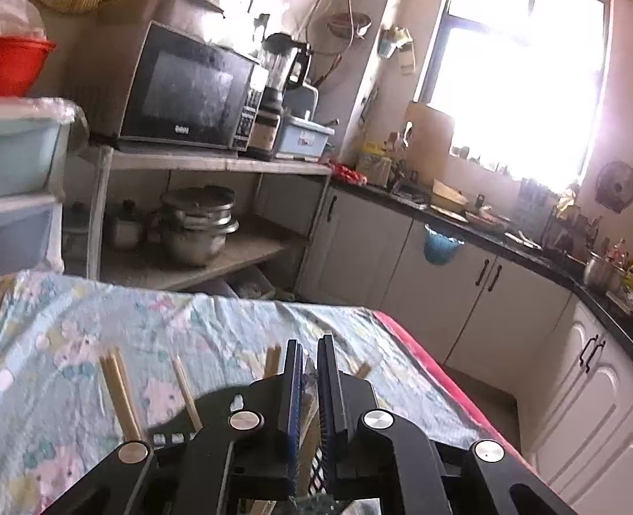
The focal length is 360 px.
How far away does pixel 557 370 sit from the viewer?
45.56 inches

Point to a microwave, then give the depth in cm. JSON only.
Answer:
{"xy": [183, 91], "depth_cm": 71.9}

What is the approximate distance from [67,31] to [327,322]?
0.992m

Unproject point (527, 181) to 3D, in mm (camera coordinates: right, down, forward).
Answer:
(1204, -438, 1753)

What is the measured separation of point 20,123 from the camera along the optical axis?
40.2cm

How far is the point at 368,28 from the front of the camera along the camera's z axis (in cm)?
162.7

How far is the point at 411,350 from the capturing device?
68.8 cm

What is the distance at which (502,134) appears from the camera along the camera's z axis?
1.838m

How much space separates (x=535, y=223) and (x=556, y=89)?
87.5 cm

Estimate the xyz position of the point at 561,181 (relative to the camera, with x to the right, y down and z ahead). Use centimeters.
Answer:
(145.2, -45.6, 171.3)

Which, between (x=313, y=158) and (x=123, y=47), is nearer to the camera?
(x=123, y=47)

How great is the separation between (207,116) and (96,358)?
0.657 metres

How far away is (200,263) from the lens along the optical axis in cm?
104.6

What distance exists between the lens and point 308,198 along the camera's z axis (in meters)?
1.689

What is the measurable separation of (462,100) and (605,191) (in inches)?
40.82

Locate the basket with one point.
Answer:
[317,478]

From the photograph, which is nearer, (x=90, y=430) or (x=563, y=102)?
(x=90, y=430)

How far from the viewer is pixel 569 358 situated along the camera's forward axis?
43.00 inches

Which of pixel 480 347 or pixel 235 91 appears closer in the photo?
pixel 235 91
